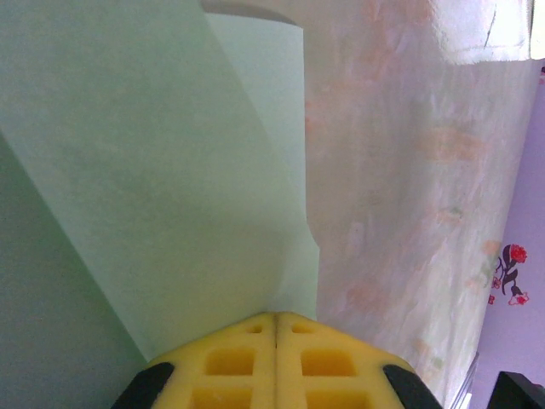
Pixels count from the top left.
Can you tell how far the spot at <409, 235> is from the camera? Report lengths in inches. 7.0in
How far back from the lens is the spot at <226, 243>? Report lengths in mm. 75mm
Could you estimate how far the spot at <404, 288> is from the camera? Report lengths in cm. 19.1cm
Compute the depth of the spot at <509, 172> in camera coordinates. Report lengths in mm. 437mm
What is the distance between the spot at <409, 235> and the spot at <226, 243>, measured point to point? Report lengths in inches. 5.2in
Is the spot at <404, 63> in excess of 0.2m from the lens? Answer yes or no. no
